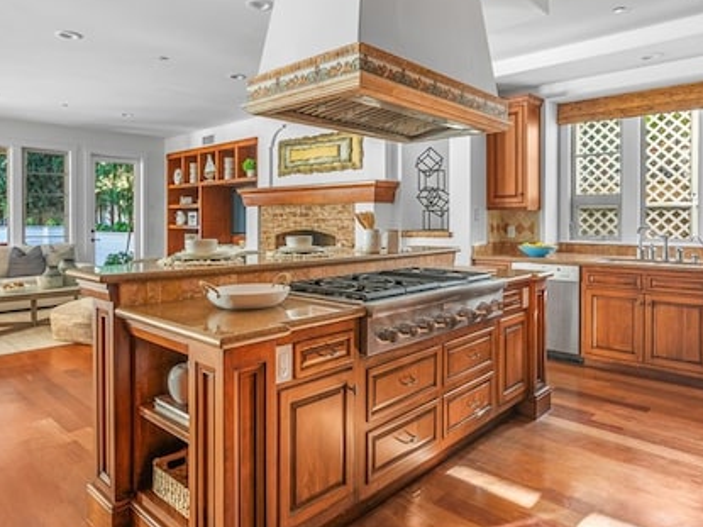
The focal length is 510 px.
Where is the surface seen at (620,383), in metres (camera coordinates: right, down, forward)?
(1.94, 0.86, 3.97)

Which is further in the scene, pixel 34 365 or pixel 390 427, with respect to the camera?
pixel 34 365

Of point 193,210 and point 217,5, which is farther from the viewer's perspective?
point 193,210

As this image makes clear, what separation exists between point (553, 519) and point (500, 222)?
334cm

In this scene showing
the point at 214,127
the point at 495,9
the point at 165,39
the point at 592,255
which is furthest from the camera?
the point at 214,127

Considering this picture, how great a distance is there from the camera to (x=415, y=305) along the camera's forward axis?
2190 millimetres

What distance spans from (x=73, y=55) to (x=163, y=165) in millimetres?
4734

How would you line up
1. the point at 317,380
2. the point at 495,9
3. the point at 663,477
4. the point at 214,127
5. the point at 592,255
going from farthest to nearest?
1. the point at 214,127
2. the point at 592,255
3. the point at 495,9
4. the point at 663,477
5. the point at 317,380

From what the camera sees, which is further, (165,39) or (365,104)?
(165,39)

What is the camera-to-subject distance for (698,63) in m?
4.05

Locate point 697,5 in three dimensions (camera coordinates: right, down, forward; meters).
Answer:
(2.20, -1.65, 3.35)

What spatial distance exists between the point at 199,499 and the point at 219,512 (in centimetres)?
10

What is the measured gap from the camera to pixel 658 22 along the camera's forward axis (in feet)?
11.9

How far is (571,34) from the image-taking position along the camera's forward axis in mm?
3808

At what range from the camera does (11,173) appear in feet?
23.0

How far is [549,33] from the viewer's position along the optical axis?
3.77 meters

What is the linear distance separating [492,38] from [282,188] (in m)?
3.01

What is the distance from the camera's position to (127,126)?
298 inches

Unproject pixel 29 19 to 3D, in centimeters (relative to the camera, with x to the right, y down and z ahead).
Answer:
(-227, -172, 333)

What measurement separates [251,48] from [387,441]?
10.9 feet

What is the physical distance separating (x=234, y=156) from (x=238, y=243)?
1290 mm

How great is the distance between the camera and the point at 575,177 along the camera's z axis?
5.06 m

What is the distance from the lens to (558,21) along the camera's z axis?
11.6 feet
